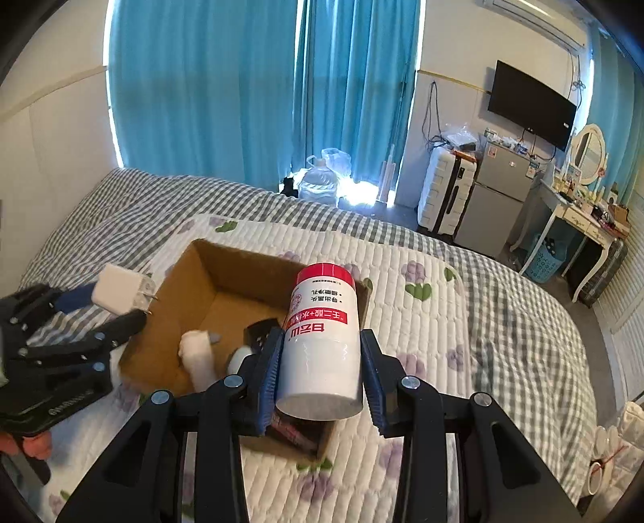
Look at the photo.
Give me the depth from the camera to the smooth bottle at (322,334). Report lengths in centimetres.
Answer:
9.6 cm
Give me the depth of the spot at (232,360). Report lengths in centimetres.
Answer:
27.4 cm
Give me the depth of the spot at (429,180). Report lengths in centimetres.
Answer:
145.7 cm
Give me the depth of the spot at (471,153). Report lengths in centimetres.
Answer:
119.2 cm
